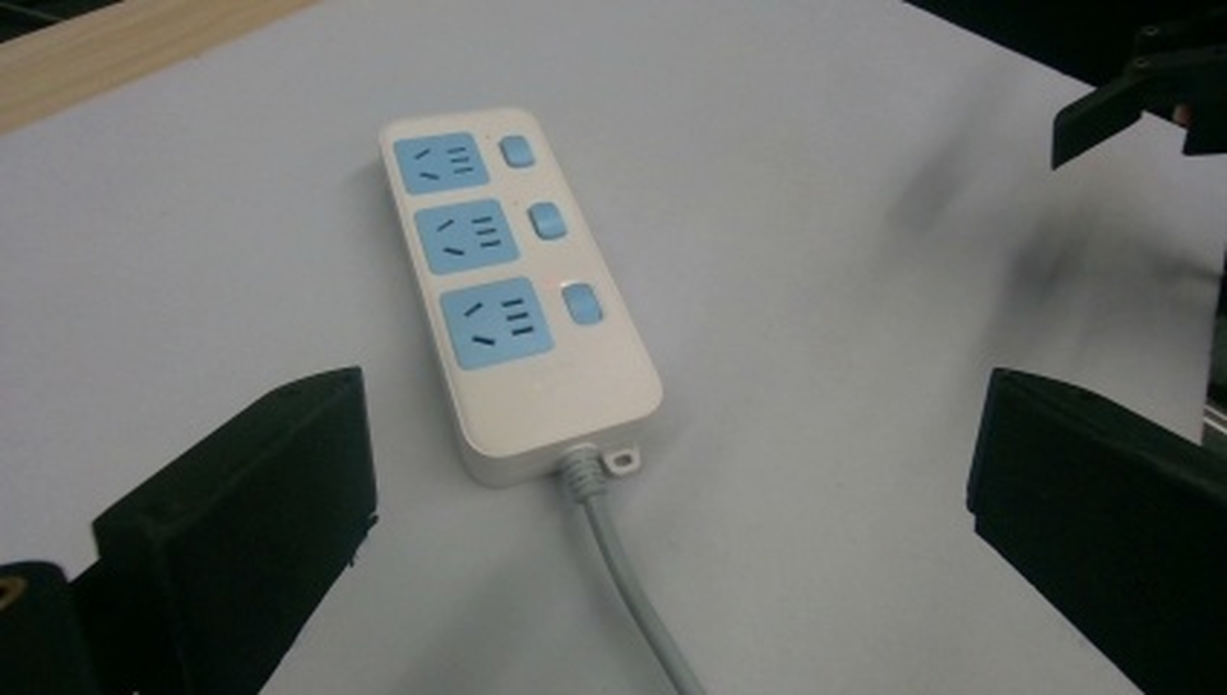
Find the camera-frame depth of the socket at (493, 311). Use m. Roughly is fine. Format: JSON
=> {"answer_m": 0.23}
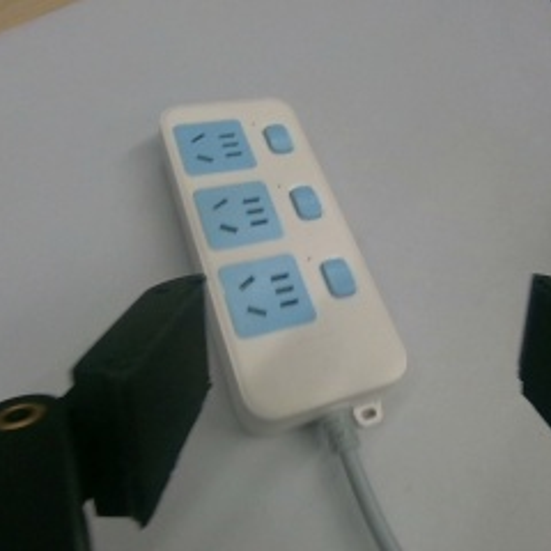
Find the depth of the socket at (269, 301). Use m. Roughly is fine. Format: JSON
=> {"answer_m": 0.21}
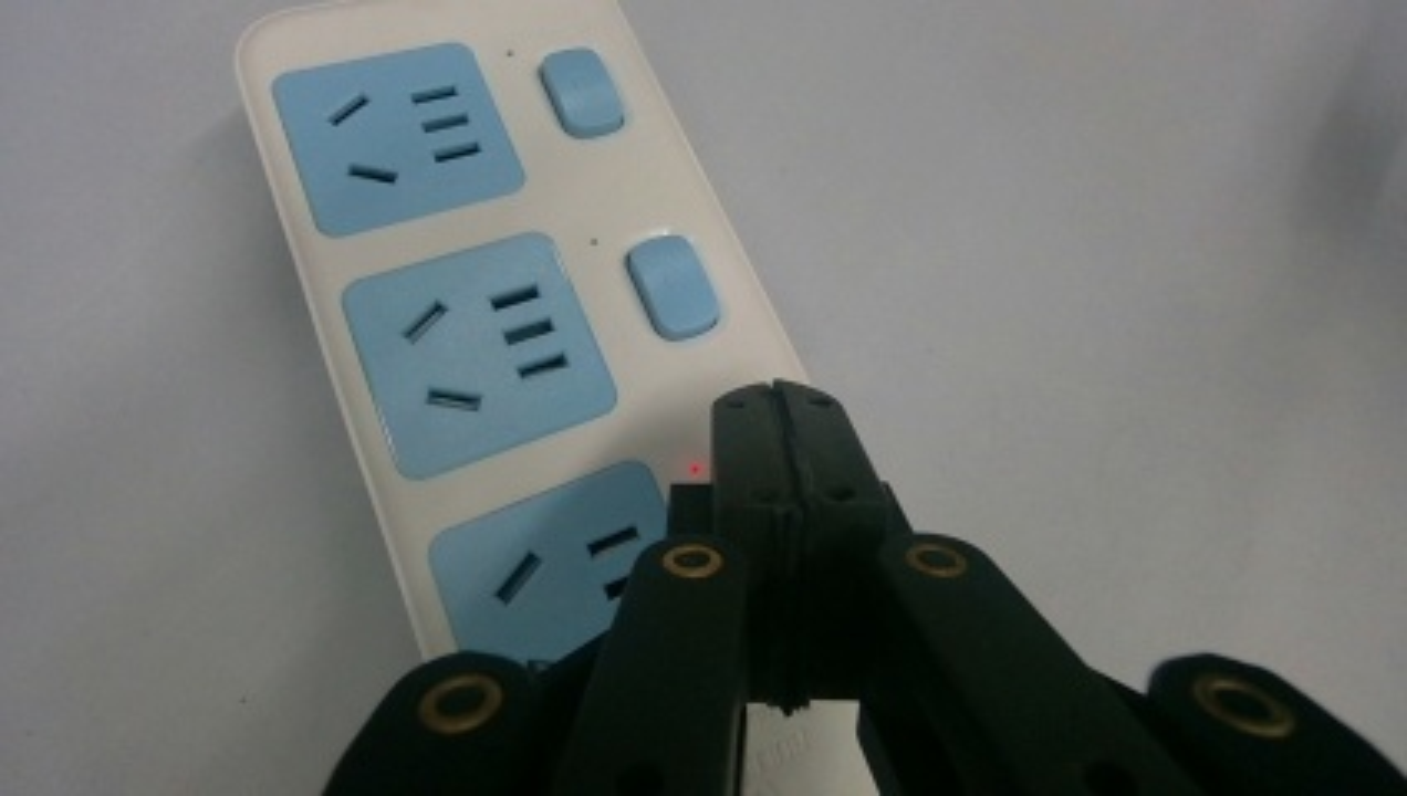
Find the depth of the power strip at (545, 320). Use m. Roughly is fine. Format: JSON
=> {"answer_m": 0.12}
